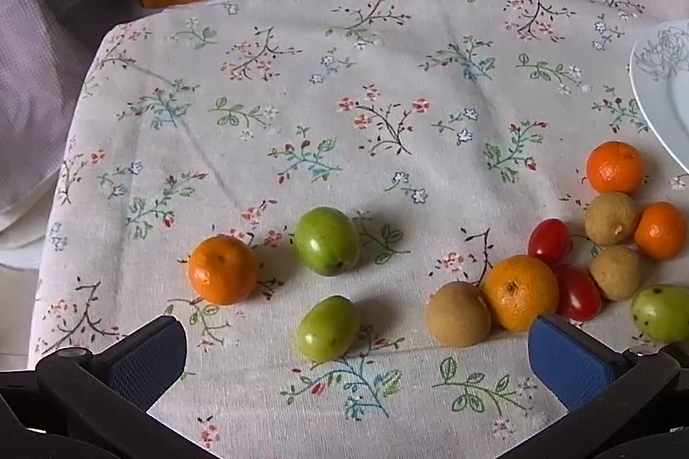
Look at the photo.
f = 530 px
The move from the round green fruit seen at column 326, row 241 to the floral cloth seen at column 427, row 71 in camera left/right, up/down and forward/back is 2.3 inches to the right, 3.9 inches up and 3.7 inches forward.
versus the brown fruit seen at column 457, row 314, the floral cloth seen at column 427, row 71 in camera depth: farther
To reach the brown fruit seen at column 457, row 314, the round green fruit seen at column 326, row 241 would have to move horizontally in the image, toward the right.
In image terms, the vertical direction the brown fruit seen at column 457, row 314 must move to reach the floral cloth seen at column 427, row 71 is up.
